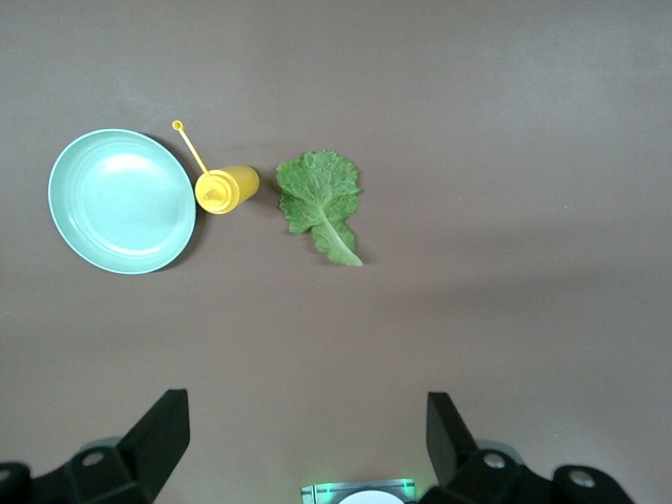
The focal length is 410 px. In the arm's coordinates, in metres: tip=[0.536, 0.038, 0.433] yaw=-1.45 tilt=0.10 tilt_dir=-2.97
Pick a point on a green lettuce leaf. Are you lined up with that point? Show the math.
Green lettuce leaf: at (318, 181)
Where the gripper would land: (326, 234)
Offset right in the picture ≈ -0.009 m
Offset up in the picture ≈ 0.073 m
Picture right, in the arm's axes = (cos(yaw), sin(yaw)) = (cos(-1.45), sin(-1.45)) = (0.121, -0.993)
Picture up, in the arm's axes = (-sin(yaw), cos(yaw)) = (0.993, 0.121)
Move = offset right × picture right + offset up × picture up = -0.009 × (0.121, -0.993) + 0.073 × (0.993, 0.121) = (0.071, 0.018) m
New position = tip + move = (0.536, 0.038) + (0.071, 0.018) = (0.607, 0.056) m
Length of the move = √(0.071² + 0.018²) = 0.073 m
Lined up (within 0.02 m)? 0.073 ≥ 0.02, so no
